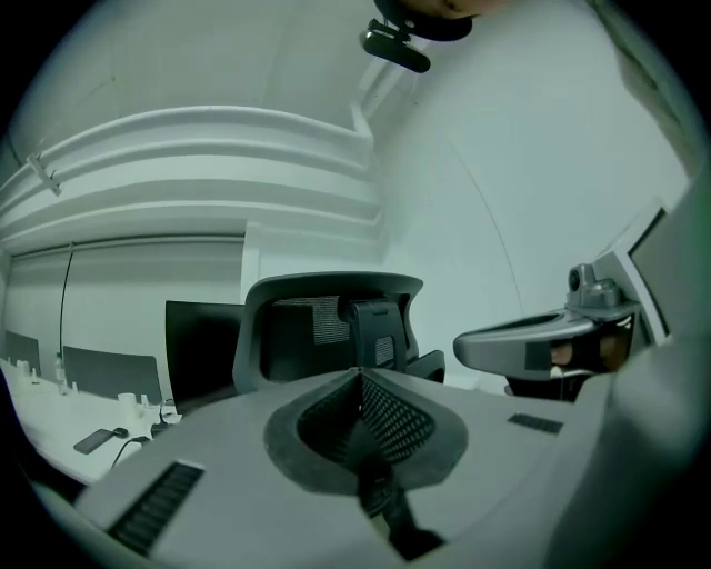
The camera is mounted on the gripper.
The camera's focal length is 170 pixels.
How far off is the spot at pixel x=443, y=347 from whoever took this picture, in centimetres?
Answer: 92.3
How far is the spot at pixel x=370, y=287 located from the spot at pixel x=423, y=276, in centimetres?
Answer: 98.9
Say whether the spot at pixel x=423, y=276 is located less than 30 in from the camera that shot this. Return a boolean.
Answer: false
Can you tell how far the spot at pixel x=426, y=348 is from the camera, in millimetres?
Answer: 1033
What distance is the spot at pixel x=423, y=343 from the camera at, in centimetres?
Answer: 105.7
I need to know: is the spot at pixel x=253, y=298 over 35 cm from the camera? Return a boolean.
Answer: false
